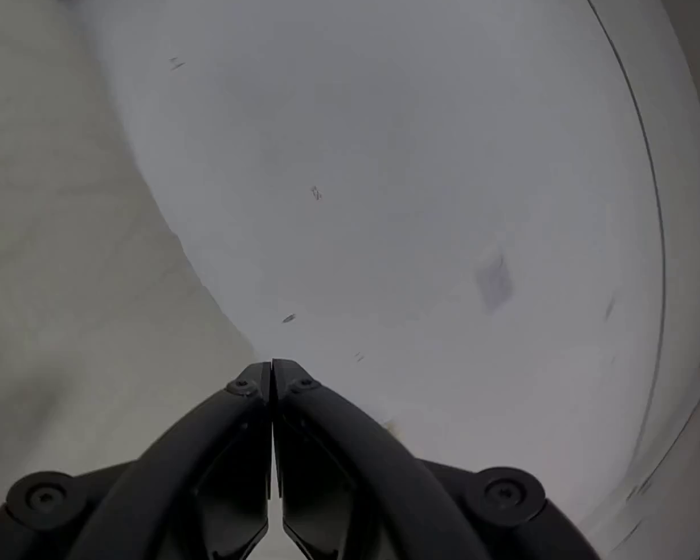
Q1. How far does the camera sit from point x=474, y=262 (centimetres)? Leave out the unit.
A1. 124.2

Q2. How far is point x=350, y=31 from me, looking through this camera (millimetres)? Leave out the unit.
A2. 920

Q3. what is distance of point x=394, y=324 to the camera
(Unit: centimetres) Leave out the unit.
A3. 120.9

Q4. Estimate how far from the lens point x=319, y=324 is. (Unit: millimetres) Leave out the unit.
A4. 1135

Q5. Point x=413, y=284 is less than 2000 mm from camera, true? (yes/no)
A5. Yes

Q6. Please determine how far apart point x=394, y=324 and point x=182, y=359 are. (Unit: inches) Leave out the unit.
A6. 31.3

